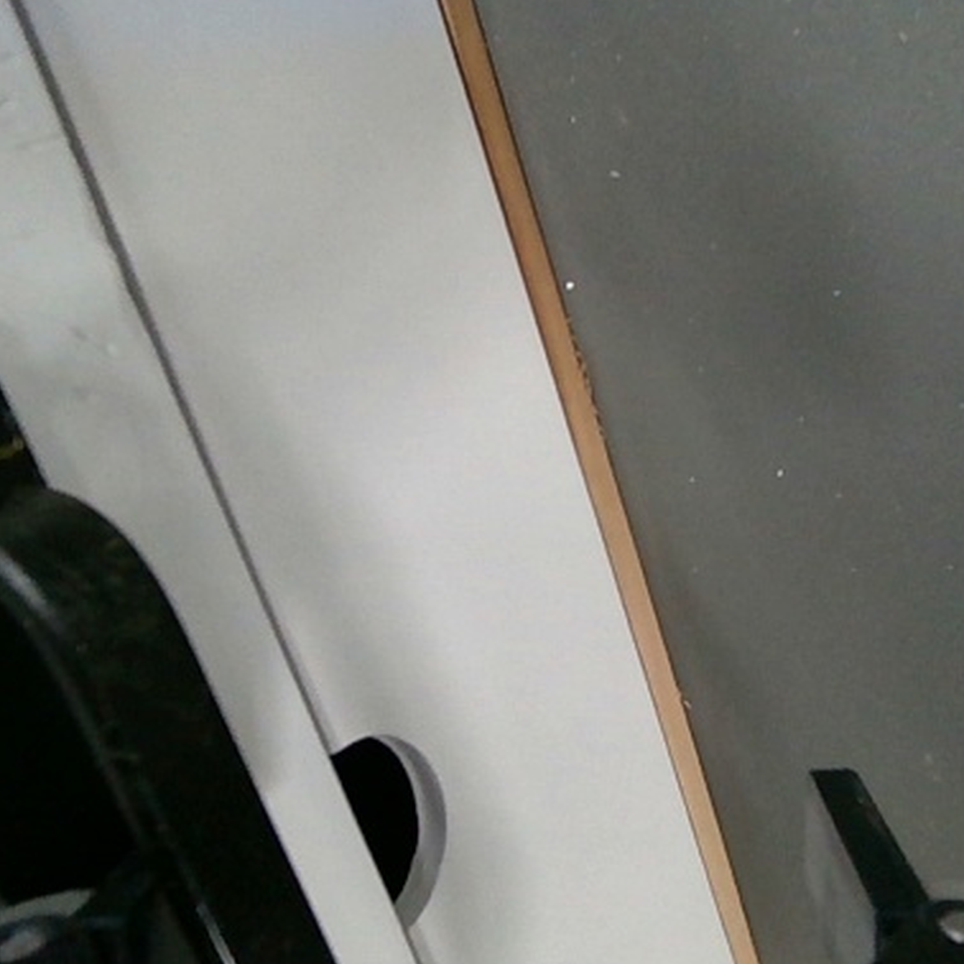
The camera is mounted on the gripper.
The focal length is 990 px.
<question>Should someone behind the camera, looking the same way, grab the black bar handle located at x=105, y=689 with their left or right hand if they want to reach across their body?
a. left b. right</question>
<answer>b</answer>
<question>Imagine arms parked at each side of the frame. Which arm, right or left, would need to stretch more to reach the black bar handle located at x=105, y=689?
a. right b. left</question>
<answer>a</answer>
